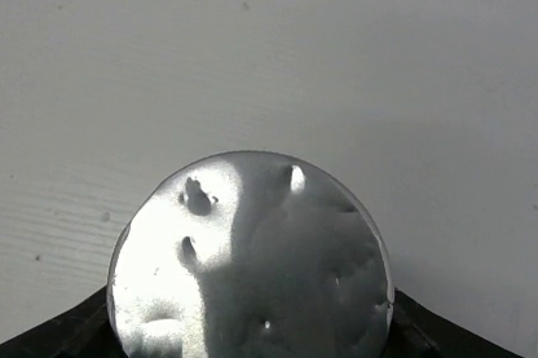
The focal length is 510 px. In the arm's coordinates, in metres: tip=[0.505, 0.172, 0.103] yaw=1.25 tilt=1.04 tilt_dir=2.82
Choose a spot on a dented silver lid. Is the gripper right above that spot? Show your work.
Dented silver lid: pixel (251, 292)
Where the gripper would land: (250, 279)
Gap right in the image: about 0.002 m
Gap up in the image: about -0.005 m
Image right, in the arm's axes = (cos(yaw), sin(yaw)) = (cos(1.25), sin(1.25)) = (0.315, 0.949)
Image up, in the arm's axes = (-sin(yaw), cos(yaw)) = (-0.949, 0.315)
Move = gap right * image right + gap up * image up = 0.002 * (0.315, 0.949) + (-0.005) * (-0.949, 0.315) = (0.005, 0.000) m
Goal = tip + move = (0.505, 0.172) + (0.005, 0.000) = (0.510, 0.172) m
Length of the move = sqrt(0.005^2 + 0.000^2) = 0.005 m
Lined up (within 0.02 m)? 0.005 < 0.02, so yes
